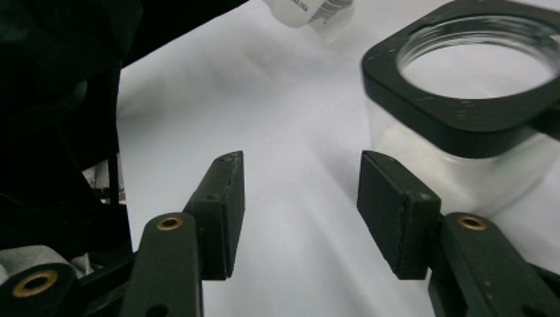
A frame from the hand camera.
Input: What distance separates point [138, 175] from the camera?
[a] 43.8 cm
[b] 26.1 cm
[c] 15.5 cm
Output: [b] 26.1 cm
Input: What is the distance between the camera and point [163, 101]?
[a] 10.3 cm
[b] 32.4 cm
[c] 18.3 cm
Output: [b] 32.4 cm
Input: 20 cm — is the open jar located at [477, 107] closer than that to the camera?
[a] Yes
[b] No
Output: [a] Yes
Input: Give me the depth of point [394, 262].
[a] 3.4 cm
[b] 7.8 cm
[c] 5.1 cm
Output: [b] 7.8 cm
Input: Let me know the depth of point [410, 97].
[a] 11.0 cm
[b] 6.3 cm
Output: [a] 11.0 cm
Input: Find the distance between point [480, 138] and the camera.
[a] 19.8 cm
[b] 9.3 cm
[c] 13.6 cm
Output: [b] 9.3 cm
